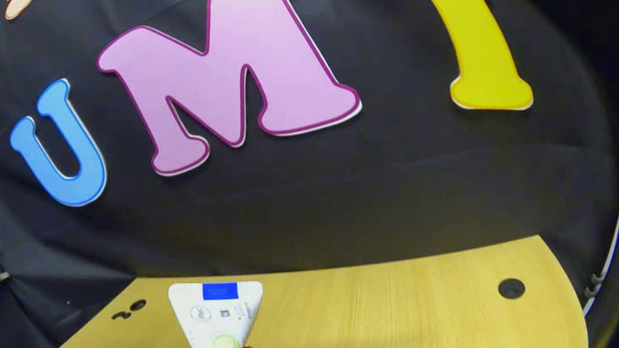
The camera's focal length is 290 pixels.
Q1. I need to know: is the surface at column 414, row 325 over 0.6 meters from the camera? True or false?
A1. False.

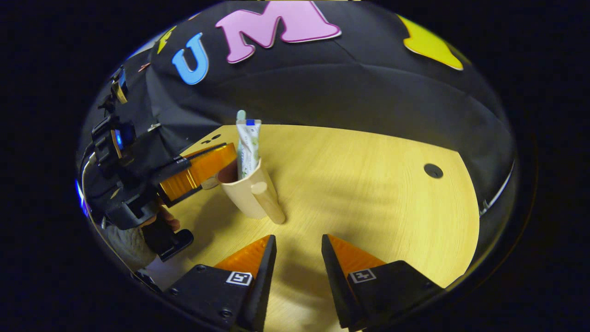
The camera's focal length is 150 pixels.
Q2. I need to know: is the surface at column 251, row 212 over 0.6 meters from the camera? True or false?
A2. False.

